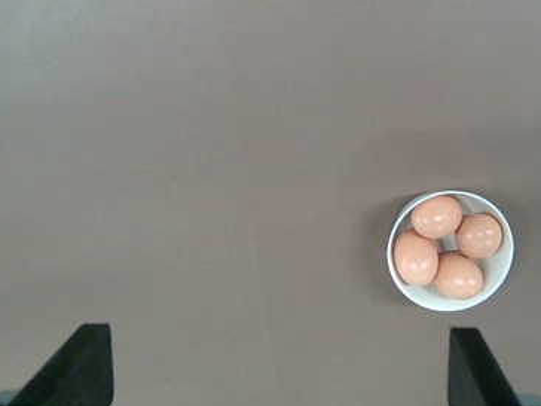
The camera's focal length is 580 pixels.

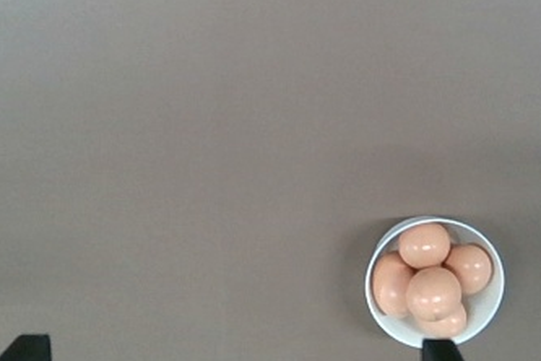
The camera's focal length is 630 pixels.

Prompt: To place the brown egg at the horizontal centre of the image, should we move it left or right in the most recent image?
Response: left

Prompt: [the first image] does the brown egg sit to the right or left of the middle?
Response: right

